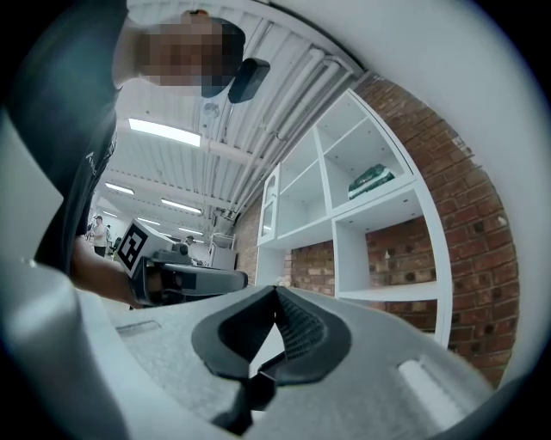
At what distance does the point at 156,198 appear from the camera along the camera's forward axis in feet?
10.950

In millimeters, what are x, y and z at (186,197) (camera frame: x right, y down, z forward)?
(-2512, -610, 3210)

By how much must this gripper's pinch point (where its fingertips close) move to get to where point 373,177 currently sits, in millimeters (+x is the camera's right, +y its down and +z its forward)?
(312, -183, 236)

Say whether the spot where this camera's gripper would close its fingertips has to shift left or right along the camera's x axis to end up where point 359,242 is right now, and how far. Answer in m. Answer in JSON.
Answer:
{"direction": "right", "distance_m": 0.351}

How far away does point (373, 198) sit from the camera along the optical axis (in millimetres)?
320

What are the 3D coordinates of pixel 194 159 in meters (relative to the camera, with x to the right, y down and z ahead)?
(-1.625, -1.186, 2.206)

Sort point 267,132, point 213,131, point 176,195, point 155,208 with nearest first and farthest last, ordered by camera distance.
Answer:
point 267,132
point 213,131
point 176,195
point 155,208

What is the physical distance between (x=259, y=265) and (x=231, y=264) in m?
2.123

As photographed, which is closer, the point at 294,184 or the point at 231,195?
the point at 294,184

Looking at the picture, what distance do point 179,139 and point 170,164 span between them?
4.467ft

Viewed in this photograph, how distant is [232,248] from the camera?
138.10 inches

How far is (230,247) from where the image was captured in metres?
3.719

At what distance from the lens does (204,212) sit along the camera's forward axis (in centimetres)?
392.4

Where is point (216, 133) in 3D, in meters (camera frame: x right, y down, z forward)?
(-0.936, -1.349, 1.733)

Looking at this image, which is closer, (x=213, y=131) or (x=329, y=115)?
(x=329, y=115)

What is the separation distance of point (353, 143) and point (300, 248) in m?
0.822

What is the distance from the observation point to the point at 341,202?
0.499m

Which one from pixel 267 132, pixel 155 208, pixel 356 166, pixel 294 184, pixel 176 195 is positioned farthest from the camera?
pixel 155 208

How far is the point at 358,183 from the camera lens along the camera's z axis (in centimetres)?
39.7

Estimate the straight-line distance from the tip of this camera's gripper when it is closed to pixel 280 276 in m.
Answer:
1.033

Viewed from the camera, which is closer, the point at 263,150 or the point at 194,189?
the point at 263,150

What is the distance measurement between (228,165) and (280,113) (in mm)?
1584

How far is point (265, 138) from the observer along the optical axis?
1.433 meters

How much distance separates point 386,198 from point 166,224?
6.326 metres

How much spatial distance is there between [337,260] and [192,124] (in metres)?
2.458

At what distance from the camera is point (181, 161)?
2.240 m

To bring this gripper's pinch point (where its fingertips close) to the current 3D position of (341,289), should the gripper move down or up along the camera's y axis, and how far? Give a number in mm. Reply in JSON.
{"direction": "down", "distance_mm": 164}
